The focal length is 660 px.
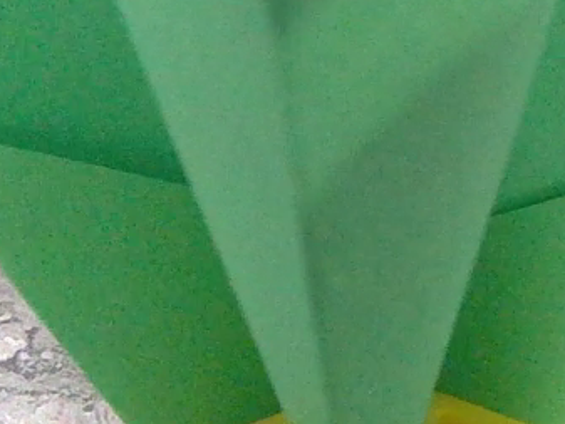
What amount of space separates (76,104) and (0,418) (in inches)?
2.32

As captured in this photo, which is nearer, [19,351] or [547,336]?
[547,336]

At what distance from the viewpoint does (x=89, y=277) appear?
0.254 ft

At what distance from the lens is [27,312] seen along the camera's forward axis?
9.5cm

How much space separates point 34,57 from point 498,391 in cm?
6.3

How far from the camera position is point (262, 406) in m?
0.085

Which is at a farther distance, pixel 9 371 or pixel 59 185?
pixel 9 371

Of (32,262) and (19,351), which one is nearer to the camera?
(32,262)

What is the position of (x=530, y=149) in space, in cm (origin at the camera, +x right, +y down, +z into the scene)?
(2.5, -0.6, 6.3)

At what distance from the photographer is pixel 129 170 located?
7.0cm

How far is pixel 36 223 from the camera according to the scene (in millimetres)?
75

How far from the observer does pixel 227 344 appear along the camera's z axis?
0.080m

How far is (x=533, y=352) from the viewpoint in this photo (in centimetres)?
7.4

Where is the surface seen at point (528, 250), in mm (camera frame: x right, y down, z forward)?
(26, 4, 67)

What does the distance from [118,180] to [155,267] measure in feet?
0.036

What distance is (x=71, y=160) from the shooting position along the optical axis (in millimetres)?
71

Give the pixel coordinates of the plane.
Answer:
[381,113]
